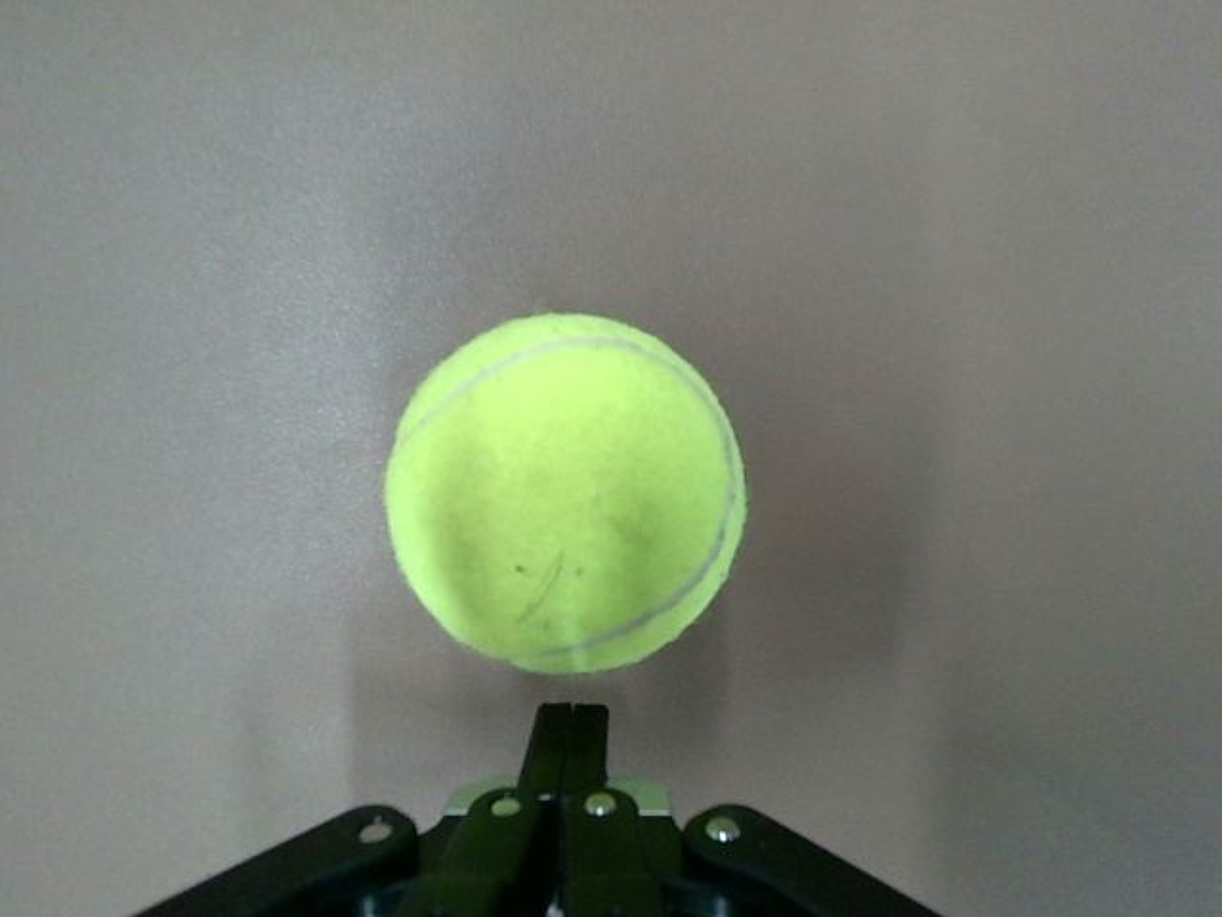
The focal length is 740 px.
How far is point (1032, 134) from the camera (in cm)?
17.3
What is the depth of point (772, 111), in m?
0.17
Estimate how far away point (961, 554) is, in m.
0.18
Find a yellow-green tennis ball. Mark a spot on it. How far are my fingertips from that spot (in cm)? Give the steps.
Where the fingertips would meet: at (570, 746), depth ~ 16.4 cm
Yellow-green tennis ball: at (566, 495), depth ~ 11.3 cm
Forward = object depth - fingertip depth = 11.3 - 16.4 = -5.1 cm
Right of the fingertips ~ 0.3 cm
Down from the fingertips ~ -5.8 cm
Straight-line distance = sqrt(forward**2 + right**2 + down**2) = sqrt((-5.1)**2 + 0.3**2 + (-5.8)**2) = 7.7 cm
